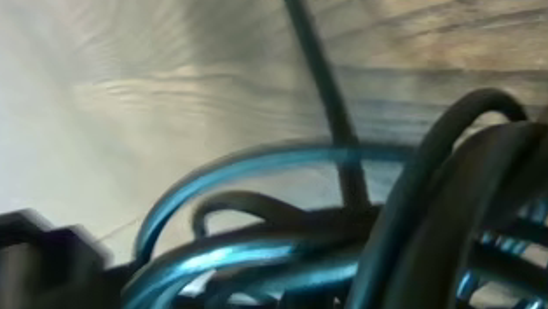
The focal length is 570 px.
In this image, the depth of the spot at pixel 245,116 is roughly 10.4 inches.
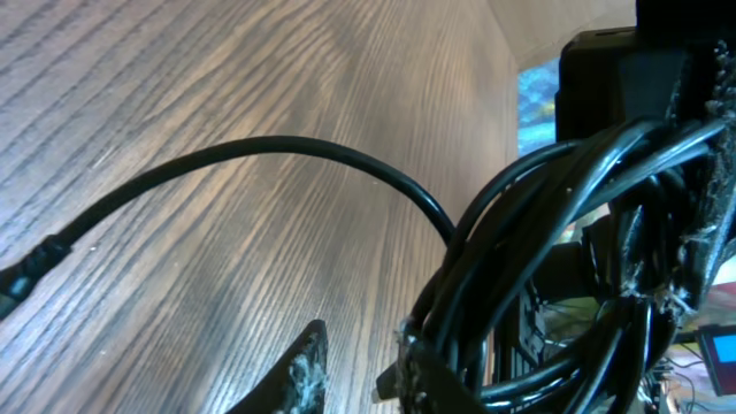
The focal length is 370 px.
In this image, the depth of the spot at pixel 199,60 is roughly 7.7 inches.
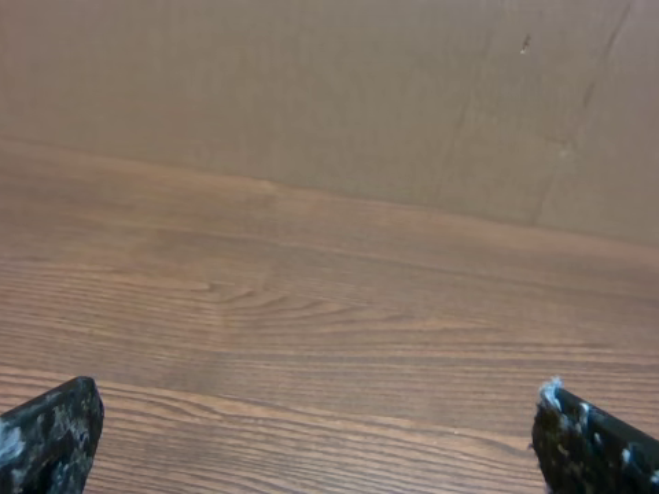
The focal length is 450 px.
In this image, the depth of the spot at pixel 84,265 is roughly 15.3 inches.
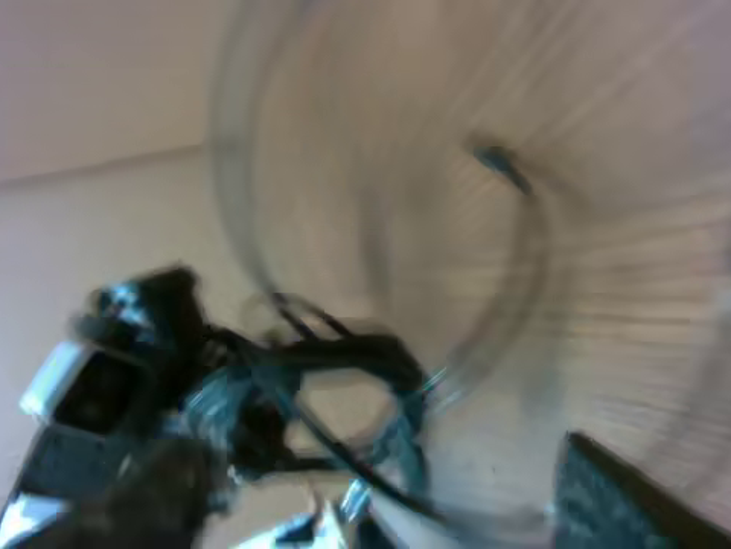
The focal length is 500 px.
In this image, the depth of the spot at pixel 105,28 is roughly 23.0 inches.
